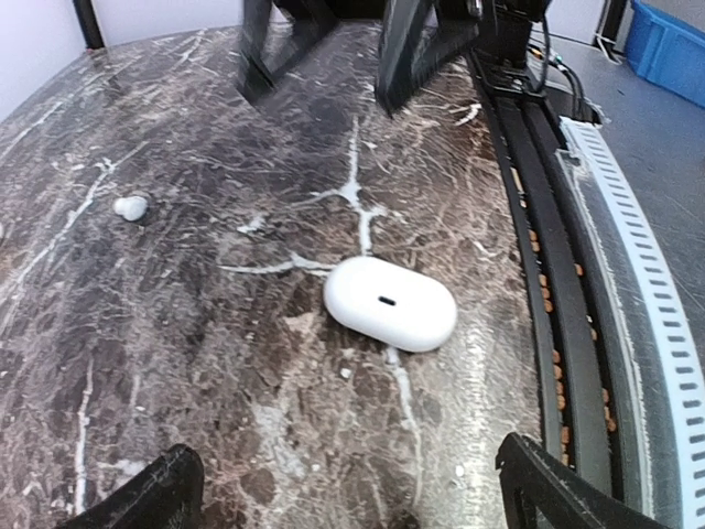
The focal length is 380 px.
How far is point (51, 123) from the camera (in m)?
0.36
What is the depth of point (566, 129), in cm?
30.7
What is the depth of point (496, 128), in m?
0.31
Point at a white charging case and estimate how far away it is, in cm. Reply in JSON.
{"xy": [398, 305], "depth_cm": 17.2}
